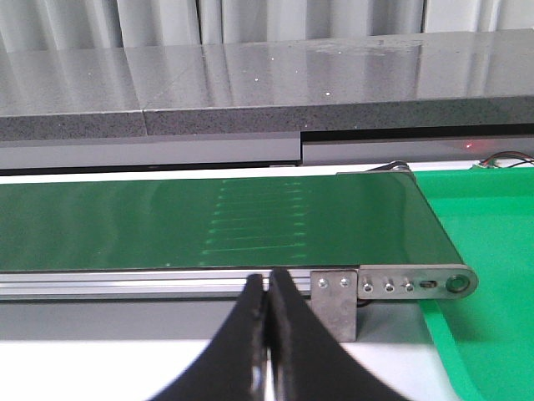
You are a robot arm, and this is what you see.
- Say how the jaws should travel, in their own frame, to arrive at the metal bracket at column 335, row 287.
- 4.7 cm right, then 10.1 cm down, then 15.9 cm forward
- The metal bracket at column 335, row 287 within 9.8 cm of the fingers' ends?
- no
